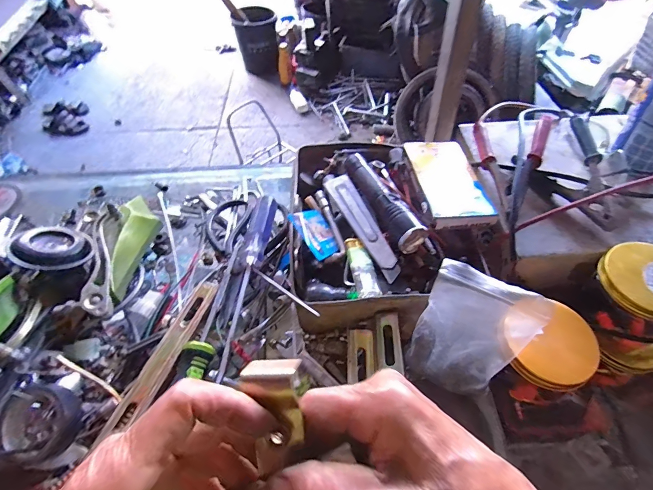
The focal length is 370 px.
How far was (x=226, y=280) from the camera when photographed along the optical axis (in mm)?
404

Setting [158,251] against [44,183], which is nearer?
[158,251]

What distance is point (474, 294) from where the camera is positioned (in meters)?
0.307

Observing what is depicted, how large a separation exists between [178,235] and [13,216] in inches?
8.67

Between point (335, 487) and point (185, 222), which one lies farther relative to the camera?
point (185, 222)

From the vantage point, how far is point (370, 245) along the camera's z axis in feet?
1.276

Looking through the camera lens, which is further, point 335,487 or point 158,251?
point 158,251

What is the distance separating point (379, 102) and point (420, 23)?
522mm

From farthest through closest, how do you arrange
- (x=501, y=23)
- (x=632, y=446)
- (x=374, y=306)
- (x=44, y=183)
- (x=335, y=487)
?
(x=501, y=23) → (x=44, y=183) → (x=632, y=446) → (x=374, y=306) → (x=335, y=487)

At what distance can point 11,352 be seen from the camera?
34.3 cm

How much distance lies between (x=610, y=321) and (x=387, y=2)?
8.392ft

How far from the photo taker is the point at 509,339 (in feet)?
1.000

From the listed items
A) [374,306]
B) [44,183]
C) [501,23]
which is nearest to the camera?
[374,306]

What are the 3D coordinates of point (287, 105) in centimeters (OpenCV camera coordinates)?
(-24.4, -90.7, 246.5)

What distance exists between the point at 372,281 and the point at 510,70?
212.4 cm

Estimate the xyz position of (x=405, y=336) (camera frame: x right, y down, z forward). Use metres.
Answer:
(0.077, 0.088, 0.351)

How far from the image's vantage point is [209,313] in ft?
1.259

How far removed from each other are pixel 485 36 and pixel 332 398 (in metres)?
2.442

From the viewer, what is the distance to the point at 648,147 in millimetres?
392

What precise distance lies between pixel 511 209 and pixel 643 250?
128 millimetres

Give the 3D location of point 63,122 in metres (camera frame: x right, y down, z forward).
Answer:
(-1.469, -0.690, 2.272)

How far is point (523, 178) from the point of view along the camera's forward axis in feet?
1.255

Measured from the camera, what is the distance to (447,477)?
0.510 feet
